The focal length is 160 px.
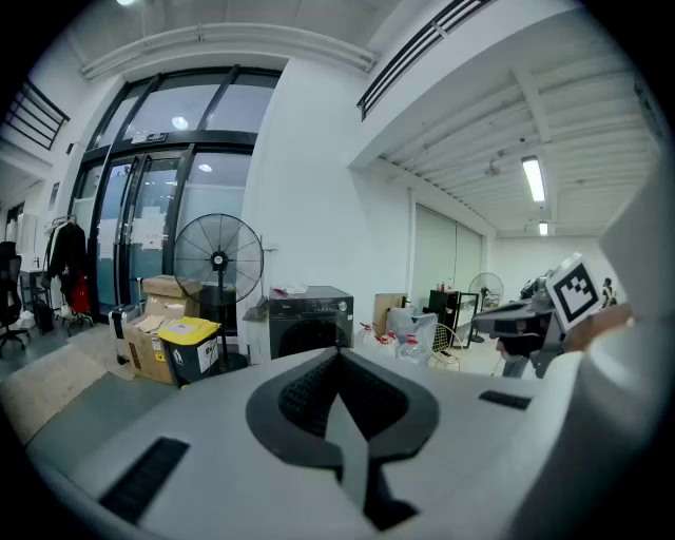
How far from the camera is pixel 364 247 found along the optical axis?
210.4 centimetres

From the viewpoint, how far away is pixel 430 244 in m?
2.908

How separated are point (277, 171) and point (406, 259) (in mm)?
2215

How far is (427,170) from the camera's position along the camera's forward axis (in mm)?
2155

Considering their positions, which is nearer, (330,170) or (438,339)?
(330,170)

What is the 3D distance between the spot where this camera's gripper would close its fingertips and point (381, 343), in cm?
151.1

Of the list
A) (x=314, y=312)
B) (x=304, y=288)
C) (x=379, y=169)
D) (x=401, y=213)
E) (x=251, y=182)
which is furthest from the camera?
(x=401, y=213)

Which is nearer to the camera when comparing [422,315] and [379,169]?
[422,315]

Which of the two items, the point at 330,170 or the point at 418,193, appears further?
the point at 418,193

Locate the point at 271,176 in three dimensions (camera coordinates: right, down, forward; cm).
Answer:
(-75.0, -107.1, 159.3)

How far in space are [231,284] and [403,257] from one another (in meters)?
2.322

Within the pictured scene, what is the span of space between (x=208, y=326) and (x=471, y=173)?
3854 millimetres

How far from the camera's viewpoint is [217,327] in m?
1.061

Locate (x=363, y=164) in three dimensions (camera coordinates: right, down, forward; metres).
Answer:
(0.344, -1.409, 1.868)

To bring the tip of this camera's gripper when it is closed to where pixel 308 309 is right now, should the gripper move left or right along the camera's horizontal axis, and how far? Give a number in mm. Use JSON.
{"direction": "left", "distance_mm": 200}

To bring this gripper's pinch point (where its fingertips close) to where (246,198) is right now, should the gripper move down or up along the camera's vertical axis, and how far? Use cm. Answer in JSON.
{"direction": "up", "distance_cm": 82.8}

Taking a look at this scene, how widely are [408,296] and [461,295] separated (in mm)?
1065

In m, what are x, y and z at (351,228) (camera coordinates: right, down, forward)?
(0.186, -0.543, 2.016)

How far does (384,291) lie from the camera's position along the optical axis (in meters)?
2.281

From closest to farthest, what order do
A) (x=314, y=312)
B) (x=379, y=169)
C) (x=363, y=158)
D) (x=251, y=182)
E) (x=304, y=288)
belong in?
(x=314, y=312) < (x=304, y=288) < (x=251, y=182) < (x=363, y=158) < (x=379, y=169)

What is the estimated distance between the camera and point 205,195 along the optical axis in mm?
1587

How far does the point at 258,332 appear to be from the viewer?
1.441 m

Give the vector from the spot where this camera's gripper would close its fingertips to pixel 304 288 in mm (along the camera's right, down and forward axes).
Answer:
(-264, 88, 1108)

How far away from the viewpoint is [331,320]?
3.620ft

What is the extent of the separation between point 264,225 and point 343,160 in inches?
53.83

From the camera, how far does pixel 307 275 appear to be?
1.820 m

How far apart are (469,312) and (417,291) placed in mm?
1402
